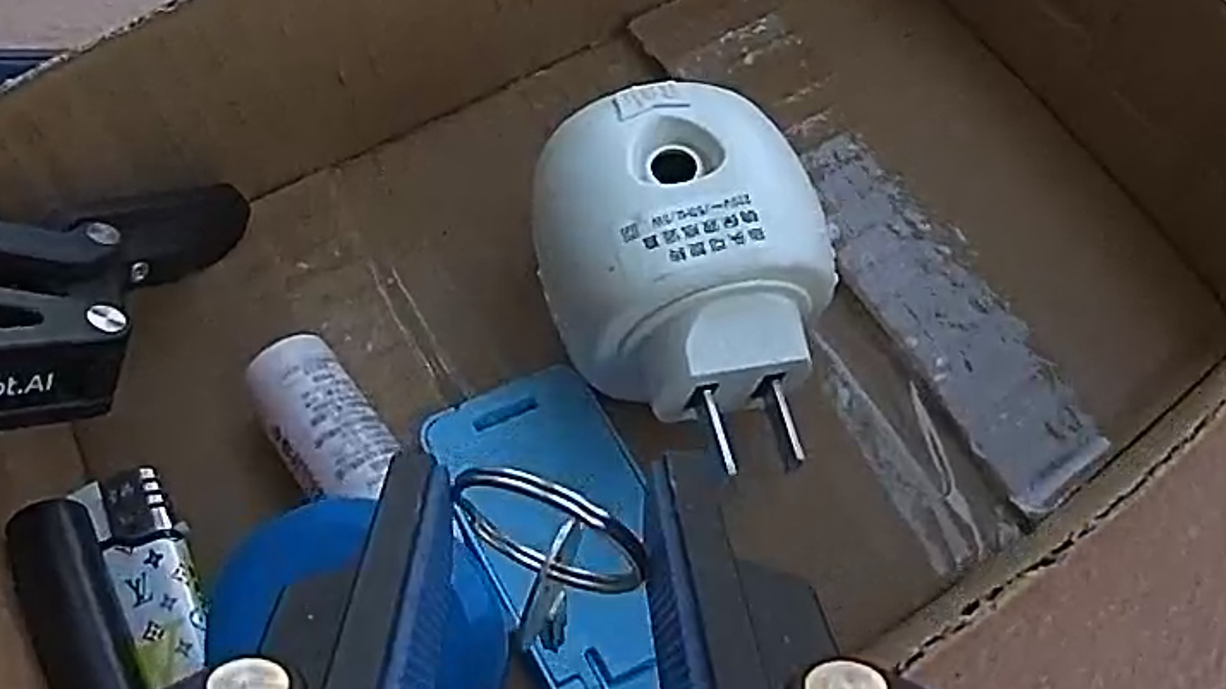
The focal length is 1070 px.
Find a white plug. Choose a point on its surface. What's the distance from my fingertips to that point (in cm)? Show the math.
Where the fingertips would meet: at (552, 507), depth ≈ 12.9 cm
White plug: at (677, 222), depth ≈ 17.5 cm
Ahead = object depth - fingertip depth = 17.5 - 12.9 = 4.6 cm
Right of the fingertips ≈ 2.1 cm
Down from the fingertips ≈ -3.5 cm
Distance = √(ahead² + right² + down²) = √(4.6² + 2.1² + (-3.5)²) = 6.1 cm
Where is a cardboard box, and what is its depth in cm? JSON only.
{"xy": [1087, 200], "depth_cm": 23.0}
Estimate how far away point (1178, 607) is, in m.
0.182
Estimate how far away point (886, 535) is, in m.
0.193
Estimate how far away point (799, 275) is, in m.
0.173
